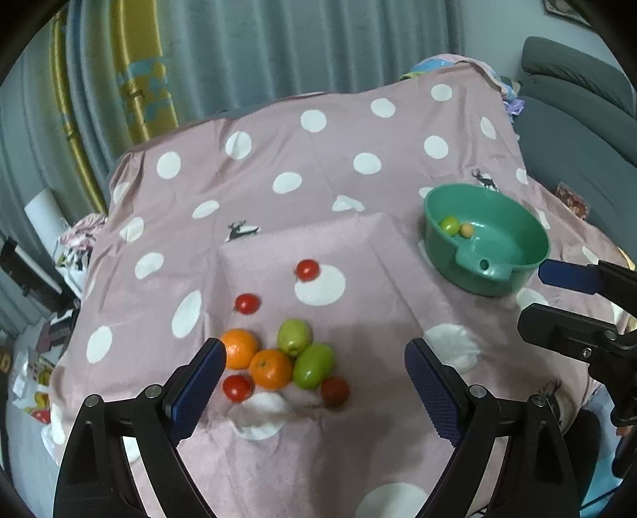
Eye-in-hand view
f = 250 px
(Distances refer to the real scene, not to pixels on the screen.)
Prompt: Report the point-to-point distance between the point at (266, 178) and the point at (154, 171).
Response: About 30.6 centimeters.

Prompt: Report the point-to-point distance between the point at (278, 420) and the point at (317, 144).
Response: About 58.3 centimeters.

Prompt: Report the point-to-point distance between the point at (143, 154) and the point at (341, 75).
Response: About 86.6 centimeters.

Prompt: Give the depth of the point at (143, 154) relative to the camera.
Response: About 47.2 centimeters.

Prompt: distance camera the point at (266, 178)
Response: About 55.2 centimeters.

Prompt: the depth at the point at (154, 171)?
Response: About 49.3 centimeters.

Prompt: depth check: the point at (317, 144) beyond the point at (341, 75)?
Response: No.

